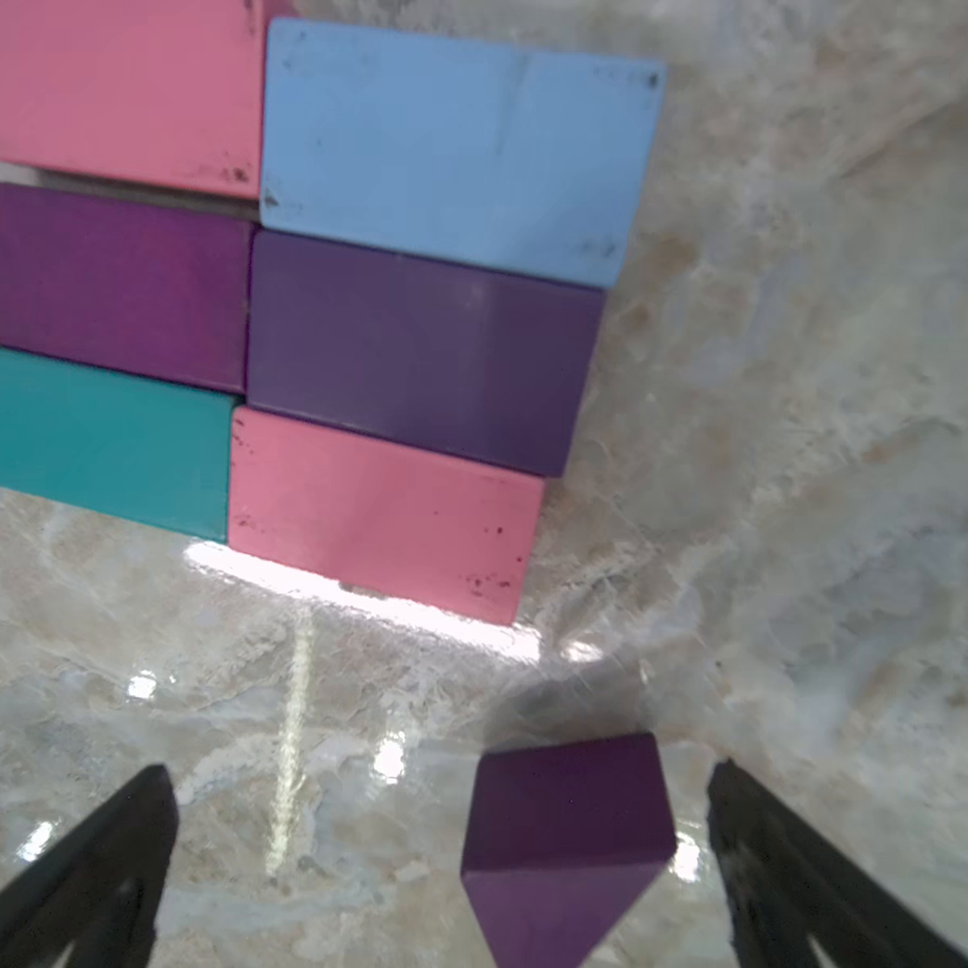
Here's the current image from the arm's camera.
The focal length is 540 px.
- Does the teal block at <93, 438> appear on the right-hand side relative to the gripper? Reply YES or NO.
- NO
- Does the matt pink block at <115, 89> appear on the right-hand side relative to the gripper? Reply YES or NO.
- NO
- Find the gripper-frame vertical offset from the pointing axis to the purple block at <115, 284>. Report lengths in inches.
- up: 2.9 inches
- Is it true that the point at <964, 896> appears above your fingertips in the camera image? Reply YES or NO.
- NO
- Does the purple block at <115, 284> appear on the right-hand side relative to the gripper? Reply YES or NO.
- NO
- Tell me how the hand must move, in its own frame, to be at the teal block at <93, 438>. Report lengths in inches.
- left: 3.0 inches, up: 1.8 inches and forward: 1.7 inches
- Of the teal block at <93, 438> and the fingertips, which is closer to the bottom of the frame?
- the fingertips
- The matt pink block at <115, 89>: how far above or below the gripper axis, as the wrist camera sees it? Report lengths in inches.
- up: 4.1 inches
